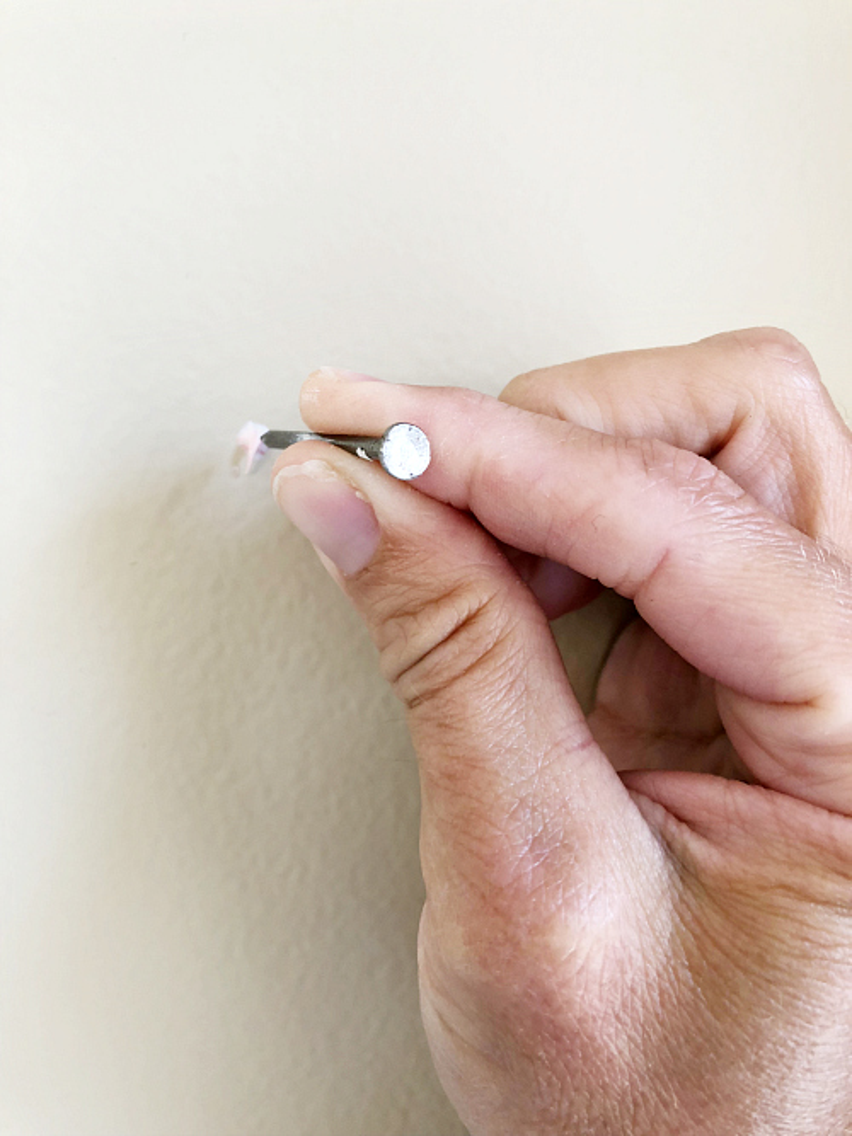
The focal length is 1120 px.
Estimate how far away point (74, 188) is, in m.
0.177
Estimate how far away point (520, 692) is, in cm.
15.6
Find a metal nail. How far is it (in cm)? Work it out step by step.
Position in the image: (384, 448)
Edge pixels: (263, 435), (430, 453)
Apparent span = √((430 - 263)² + (453 - 435)²) = 168 px
Real span ≈ 2.3 cm
Depth = focal length · real span / apparent span = 1120 · 2.3 / 168 = 15.3 cm
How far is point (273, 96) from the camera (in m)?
0.189
